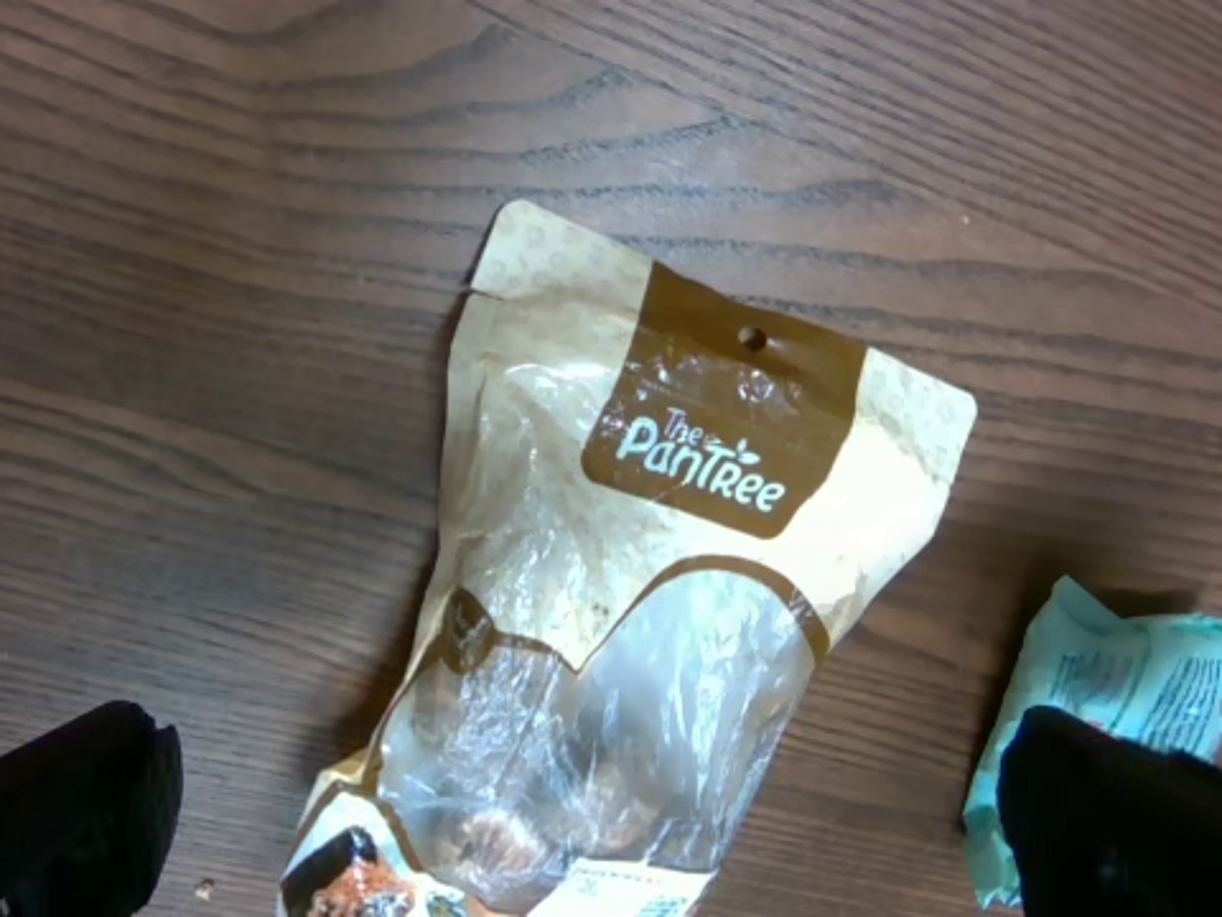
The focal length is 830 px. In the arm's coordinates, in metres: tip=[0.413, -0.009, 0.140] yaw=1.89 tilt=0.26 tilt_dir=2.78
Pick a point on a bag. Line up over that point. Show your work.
Bag: at (701, 457)
Where the gripper would land: (480, 477)
Gap right in the picture: about 0.060 m
Gap up in the picture: about 0.001 m
Picture right, in the arm's axes = (cos(yaw), sin(yaw)) = (cos(1.89), sin(1.89)) = (-0.314, 0.949)
Picture up, in the arm's axes = (-sin(yaw), cos(yaw)) = (-0.949, -0.314)
Move = gap right * picture right + gap up * picture up = 0.060 * (-0.314, 0.949) + 0.001 * (-0.949, -0.314) = (-0.020, 0.057) m
Target = tip + move = (0.413, -0.009) + (-0.020, 0.057) = (0.393, 0.048) m
Distance to move = sqrt((-0.020)^2 + 0.057^2) = 0.060 m
Lined up before the move (within 0.02 m)? 0.060 >= 0.02, so no
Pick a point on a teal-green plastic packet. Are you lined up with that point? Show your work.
Teal-green plastic packet: at (1136, 673)
Where the gripper would land: (480, 477)
Gap right in the picture: about 0.205 m
Gap up in the picture: about -0.072 m
Picture right, in the arm's axes = (cos(yaw), sin(yaw)) = (cos(1.89), sin(1.89)) = (-0.314, 0.949)
Picture up, in the arm's axes = (-sin(yaw), cos(yaw)) = (-0.949, -0.314)
Move = gap right * picture right + gap up * picture up = 0.205 * (-0.314, 0.949) + (-0.072) * (-0.949, -0.314) = (0.004, 0.217) m
Target = tip + move = (0.413, -0.009) + (0.004, 0.217) = (0.417, 0.208) m
Distance to move = sqrt(0.004^2 + 0.217^2) = 0.217 m
Lined up (within 0.02 m)? 0.217 >= 0.02, so no
